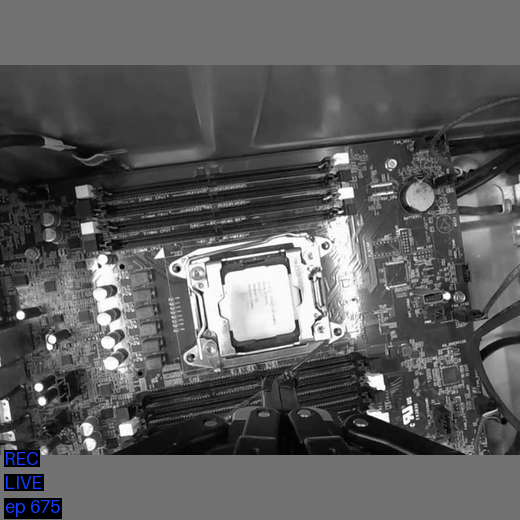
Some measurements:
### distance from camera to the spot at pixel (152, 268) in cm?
19.8 cm

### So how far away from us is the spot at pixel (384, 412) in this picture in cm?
21.4 cm

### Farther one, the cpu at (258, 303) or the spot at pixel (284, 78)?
The cpu at (258, 303)

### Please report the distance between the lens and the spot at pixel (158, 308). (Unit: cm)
19.9 cm

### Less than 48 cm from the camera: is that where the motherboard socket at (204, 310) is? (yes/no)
Yes

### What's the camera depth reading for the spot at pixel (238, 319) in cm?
19.7 cm

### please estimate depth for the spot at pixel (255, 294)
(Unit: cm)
19.7 cm

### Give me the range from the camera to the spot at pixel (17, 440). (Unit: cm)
17.8 cm

